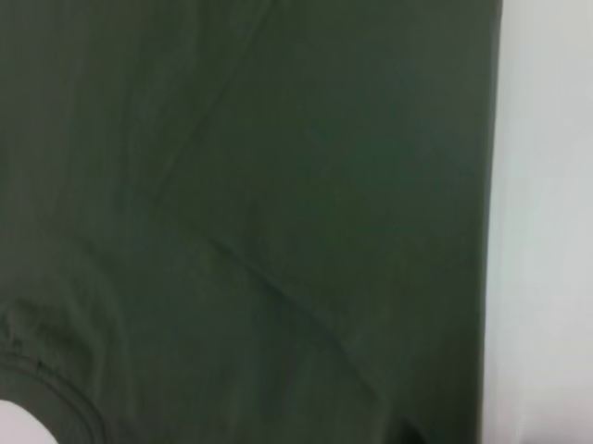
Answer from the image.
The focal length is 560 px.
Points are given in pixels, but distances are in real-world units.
measured distance point <554, 251> to point <520, 34> - 86 mm.
depth to point <63, 62> - 360 mm.
depth of point <520, 34> - 223 mm.
point <9, 403> to point <63, 62> straight line - 213 mm.
point <516, 198> z distance from camera - 216 mm.
